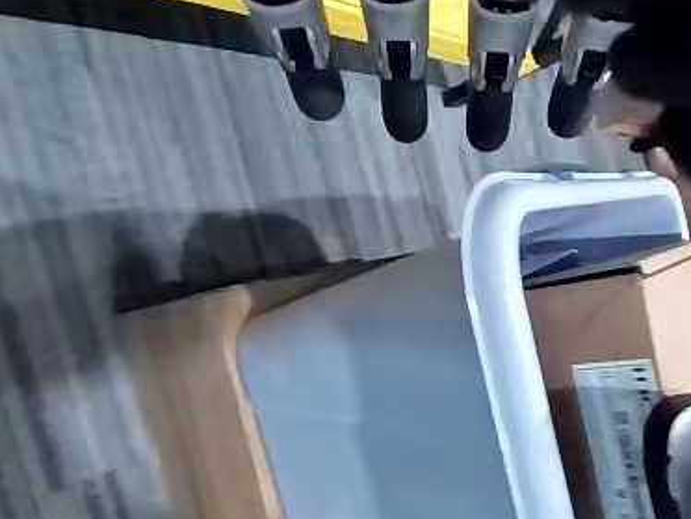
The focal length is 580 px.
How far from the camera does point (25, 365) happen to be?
57.7 cm

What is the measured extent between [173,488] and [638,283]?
52.5 cm

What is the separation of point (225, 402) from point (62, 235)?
0.224 m

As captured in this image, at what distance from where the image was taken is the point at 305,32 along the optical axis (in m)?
0.136

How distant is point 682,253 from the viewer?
1.100ft

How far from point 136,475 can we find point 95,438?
0.184ft

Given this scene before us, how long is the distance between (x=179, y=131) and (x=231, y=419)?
1.070ft

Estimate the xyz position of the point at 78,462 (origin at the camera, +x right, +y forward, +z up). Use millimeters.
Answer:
(-243, 592, -191)

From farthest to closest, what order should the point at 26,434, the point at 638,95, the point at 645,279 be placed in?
1. the point at 26,434
2. the point at 645,279
3. the point at 638,95

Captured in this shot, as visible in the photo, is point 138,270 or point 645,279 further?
point 138,270

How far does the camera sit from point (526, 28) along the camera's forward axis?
0.130 m

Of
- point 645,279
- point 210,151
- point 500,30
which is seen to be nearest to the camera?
point 500,30

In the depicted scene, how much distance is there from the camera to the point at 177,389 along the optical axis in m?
0.597

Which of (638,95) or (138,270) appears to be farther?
(138,270)

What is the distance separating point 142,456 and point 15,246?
0.231 m

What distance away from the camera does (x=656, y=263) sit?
0.314 m

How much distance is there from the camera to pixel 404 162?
91.2 centimetres

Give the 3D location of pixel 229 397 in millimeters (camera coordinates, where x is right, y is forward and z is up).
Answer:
(-102, 547, -125)

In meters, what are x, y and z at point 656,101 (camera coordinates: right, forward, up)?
(0.044, 0.077, 0.023)

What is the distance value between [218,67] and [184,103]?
0.213ft

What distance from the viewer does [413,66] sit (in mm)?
159

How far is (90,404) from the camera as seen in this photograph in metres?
0.604
